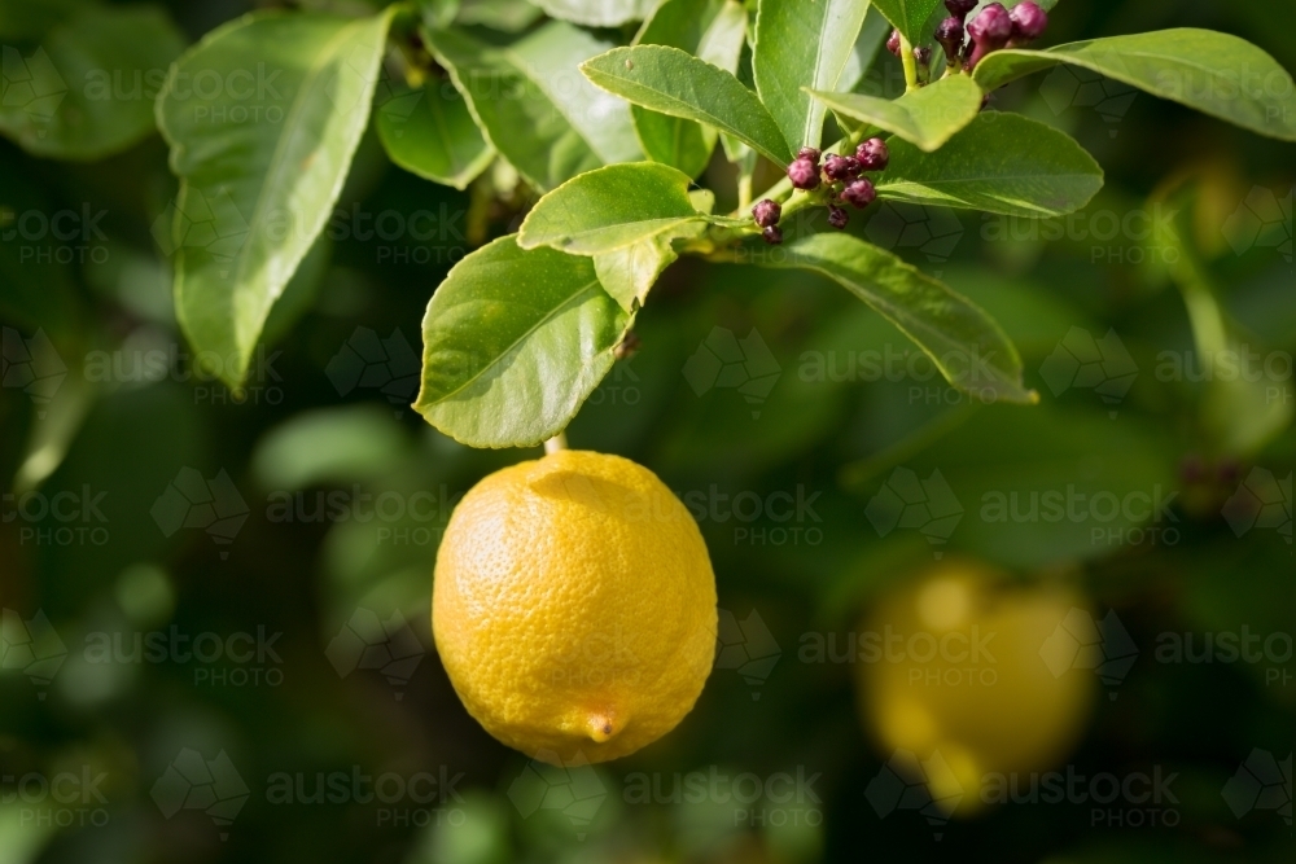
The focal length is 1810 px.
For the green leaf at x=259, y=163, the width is 47 mm.
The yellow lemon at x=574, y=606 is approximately 64 mm in width.
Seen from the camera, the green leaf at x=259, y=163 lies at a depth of 461 mm.
